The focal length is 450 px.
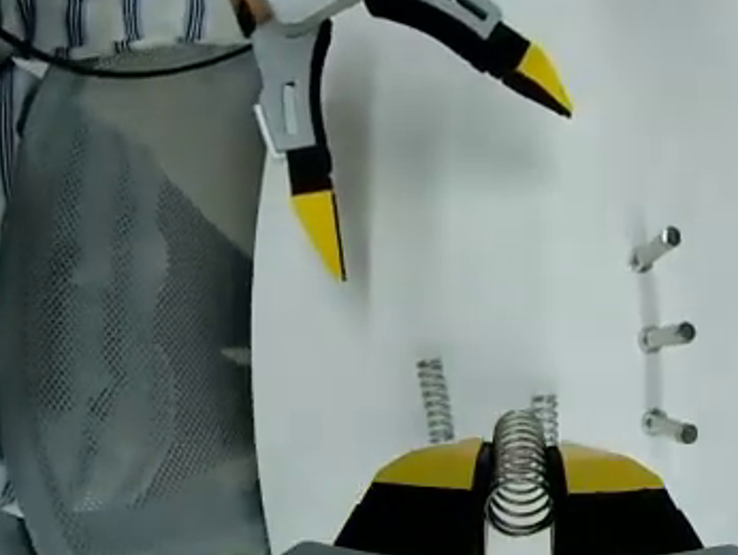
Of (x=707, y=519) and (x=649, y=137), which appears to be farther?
(x=649, y=137)

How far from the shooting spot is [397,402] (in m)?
0.280

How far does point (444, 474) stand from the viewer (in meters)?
0.092

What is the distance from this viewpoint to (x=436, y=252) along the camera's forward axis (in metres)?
0.291

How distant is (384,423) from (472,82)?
0.250 metres

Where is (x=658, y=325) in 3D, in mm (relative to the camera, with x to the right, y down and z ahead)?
(179, 34, 242)

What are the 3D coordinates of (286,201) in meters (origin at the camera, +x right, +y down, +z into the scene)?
(-0.063, -0.054, 0.330)

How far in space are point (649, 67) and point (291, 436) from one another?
385 millimetres

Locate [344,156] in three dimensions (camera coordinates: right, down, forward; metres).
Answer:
(-0.021, -0.087, 0.325)

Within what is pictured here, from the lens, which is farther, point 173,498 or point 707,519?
point 173,498

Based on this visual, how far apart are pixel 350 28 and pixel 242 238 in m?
0.198

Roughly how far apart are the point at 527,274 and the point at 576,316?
0.042 m

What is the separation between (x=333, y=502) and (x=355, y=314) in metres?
0.128

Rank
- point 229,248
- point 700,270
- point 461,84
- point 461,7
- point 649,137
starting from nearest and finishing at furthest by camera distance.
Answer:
point 461,7
point 700,270
point 649,137
point 461,84
point 229,248

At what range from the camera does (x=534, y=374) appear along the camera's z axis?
25.9cm

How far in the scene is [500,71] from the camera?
0.728 feet

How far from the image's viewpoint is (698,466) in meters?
0.216

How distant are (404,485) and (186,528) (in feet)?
0.821

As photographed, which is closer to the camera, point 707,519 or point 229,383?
point 707,519

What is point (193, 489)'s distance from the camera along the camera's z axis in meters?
0.284

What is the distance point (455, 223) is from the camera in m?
0.292

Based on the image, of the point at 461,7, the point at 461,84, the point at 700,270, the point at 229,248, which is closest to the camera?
the point at 461,7

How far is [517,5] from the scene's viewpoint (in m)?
0.318
